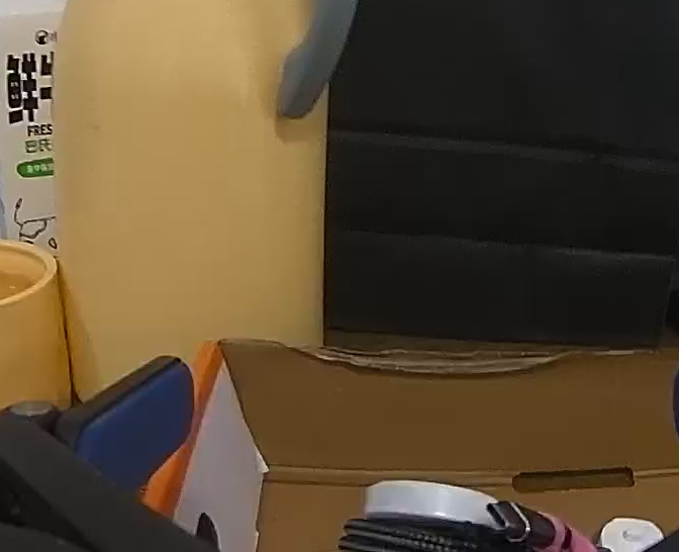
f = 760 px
Along the viewing direction, how far away is the spot at pixel <360, 389>?

31.9 centimetres

What's the z-distance of the spot at pixel <454, 472> from the camera?

33.7 centimetres

How far are the spot at pixel <454, 472> and the spot at pixel <218, 401> from each other?

11.5 centimetres

What's the length of the vector from the spot at pixel <620, 488> to the spot at pixel <106, 37>?

30.9 centimetres

Can you tell how far the spot at pixel <86, 156> is from the camera?

32.8 centimetres

How much distance lies between the spot at pixel <379, 388> and the spot at pixel <360, 389>, point to point?

0.8 centimetres

depth of the spot at pixel <620, 488>

32.9 centimetres

How far is the spot at pixel <218, 401> from me, looking through this camera?

29.2 centimetres

